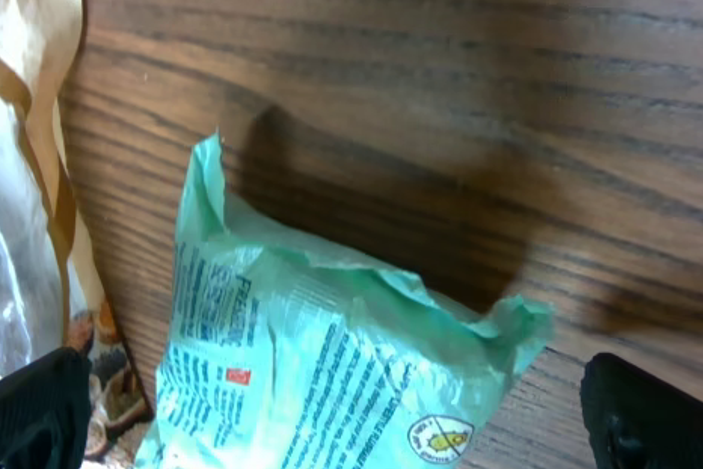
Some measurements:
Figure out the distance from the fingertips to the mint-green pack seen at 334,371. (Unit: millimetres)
5mm
